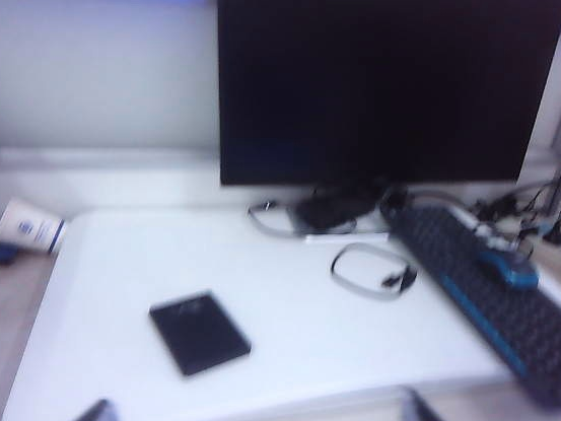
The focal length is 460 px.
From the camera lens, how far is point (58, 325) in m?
0.551

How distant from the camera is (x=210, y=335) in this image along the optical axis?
21.02 inches

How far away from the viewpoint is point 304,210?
81.2 cm

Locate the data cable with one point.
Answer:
[369,272]

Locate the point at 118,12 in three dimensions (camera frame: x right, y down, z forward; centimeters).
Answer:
(-24.1, -29.5, 70.9)

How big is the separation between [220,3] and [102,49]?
21.7cm

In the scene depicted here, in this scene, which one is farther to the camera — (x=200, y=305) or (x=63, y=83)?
(x=63, y=83)

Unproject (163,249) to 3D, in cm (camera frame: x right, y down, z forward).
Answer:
(-17.9, 5.9, 71.5)

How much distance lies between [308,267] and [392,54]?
0.346m

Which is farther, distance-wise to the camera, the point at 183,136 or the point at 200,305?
the point at 183,136

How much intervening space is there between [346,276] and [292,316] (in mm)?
126

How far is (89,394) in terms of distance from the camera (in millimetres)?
466

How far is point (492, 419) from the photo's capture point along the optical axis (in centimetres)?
53.1

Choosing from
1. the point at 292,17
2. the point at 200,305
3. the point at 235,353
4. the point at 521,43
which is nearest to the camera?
the point at 235,353

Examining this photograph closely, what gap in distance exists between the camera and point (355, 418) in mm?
523

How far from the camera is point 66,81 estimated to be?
0.739 meters

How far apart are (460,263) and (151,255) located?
0.463 meters

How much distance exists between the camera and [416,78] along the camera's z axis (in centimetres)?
71.7
